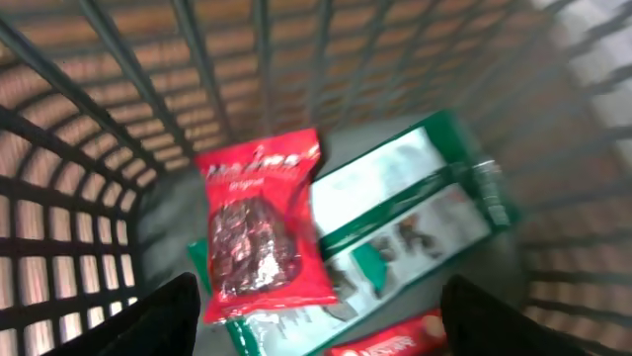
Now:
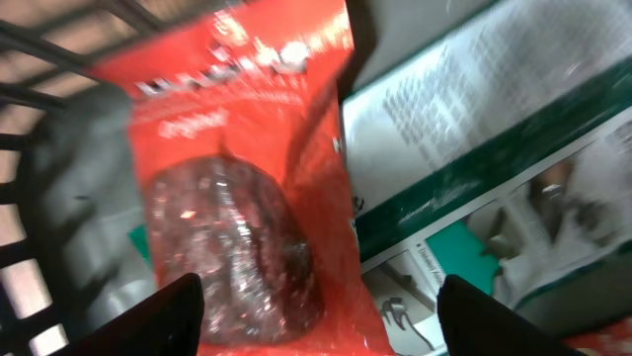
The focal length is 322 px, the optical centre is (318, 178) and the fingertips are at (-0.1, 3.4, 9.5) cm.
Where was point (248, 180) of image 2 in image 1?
[271, 209]
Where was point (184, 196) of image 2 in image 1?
[236, 216]
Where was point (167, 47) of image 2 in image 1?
[233, 152]
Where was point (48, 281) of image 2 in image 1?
[133, 271]
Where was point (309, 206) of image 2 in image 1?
[296, 227]
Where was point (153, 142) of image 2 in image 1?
[221, 193]
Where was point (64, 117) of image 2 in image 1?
[162, 180]
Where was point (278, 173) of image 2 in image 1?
[283, 210]
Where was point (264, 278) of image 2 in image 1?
[275, 255]
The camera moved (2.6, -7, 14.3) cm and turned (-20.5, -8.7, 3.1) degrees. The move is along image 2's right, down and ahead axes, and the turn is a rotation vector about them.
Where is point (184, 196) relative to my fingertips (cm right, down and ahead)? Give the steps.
Same point in image 1: (236, 216)
Lens distortion: small
Corrected for the turn = (236, 216) rotated by (20.5, 8.7, -3.1) degrees = (285, 103)
Shift in x = 285 - 184 = 101 px
Pixels from centre = 285 - 318 = -33 px
Depth = (focal length · move right - pixels from centre · move ahead) / shift = (322 · 2.6 - (-33) · 14.3) / 101 = (837.2 - (-471.9)) / 101 = 1309.1 / 101 = 13.0 cm
Right of the camera = (x - centre x) · depth / focal length = (184 - 318) · 13.0 / 322 = -5.4 cm
Down from the camera = (y - centre y) · depth / focal length = (196 - 178) · 13.0 / 322 = 0.7 cm
Offset = (right, down, depth) - fingertips = (-5.4, 0.7, 13.0) - (-0.1, 3.4, 9.5) = (-5.3, -2.7, 3.5) cm
Would closing now pinch that exact spot? no
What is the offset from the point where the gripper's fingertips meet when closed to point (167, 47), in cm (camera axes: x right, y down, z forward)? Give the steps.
Same point in image 1: (233, 152)
Lens distortion: small
Corrected for the turn = (233, 152) rotated by (20.5, 8.7, -3.1) degrees = (274, 34)
Shift in x = 274 - 167 = 107 px
Pixels from centre = 274 - 318 = -44 px
Depth = (focal length · move right - pixels from centre · move ahead) / shift = (322 · 2.6 - (-44) · 14.3) / 107 = (837.2 - (-629.2)) / 107 = 1466.4 / 107 = 13.7 cm
Right of the camera = (x - centre x) · depth / focal length = (167 - 318) · 13.7 / 322 = -6.4 cm
Down from the camera = (y - centre y) · depth / focal length = (47 - 178) · 13.7 / 322 = -5.6 cm
Offset = (right, down, depth) - fingertips = (-6.4, -5.6, 13.7) - (-0.1, 3.4, 9.5) = (-6.3, -9.0, 4.2) cm
Would closing now pinch that exact spot? no
